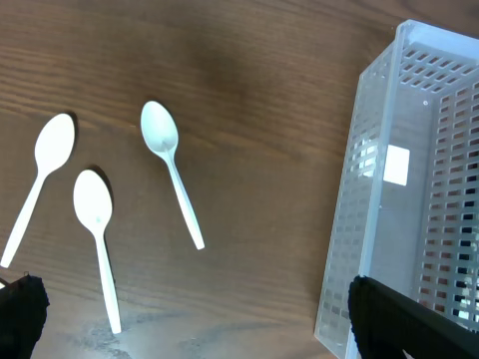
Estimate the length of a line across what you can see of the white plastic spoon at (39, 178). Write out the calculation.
Real size ≈ 17.1 cm
Opposite edges: (2, 266), (67, 115)
Apparent size = sqrt((67 - 2)^2 + (266 - 115)^2) = 164 px
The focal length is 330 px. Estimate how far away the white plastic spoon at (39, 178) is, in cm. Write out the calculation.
Distance from the camera = focal length * real size / apparent size = 330 * 17.1 / 164 = 34.4 cm
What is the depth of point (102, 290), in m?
0.336
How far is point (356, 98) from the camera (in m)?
0.392
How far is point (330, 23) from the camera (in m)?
0.410
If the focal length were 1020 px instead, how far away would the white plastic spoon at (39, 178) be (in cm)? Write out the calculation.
Distance from the camera = focal length * real size / apparent size = 1020 * 17.1 / 164 = 106.4 cm
